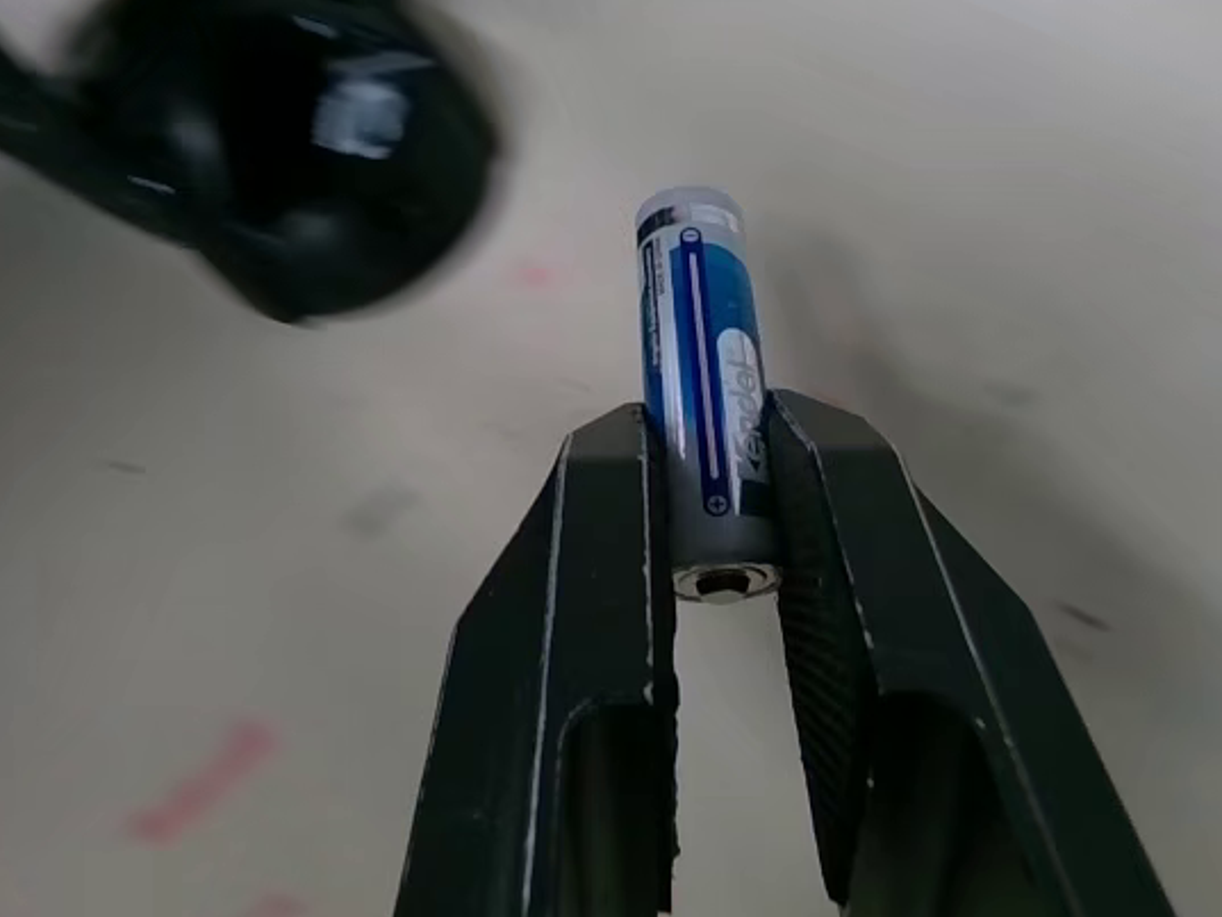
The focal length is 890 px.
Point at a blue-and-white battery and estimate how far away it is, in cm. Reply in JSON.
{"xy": [702, 342], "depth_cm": 9.9}
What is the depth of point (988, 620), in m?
0.063
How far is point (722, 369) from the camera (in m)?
0.096
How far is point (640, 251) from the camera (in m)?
0.117
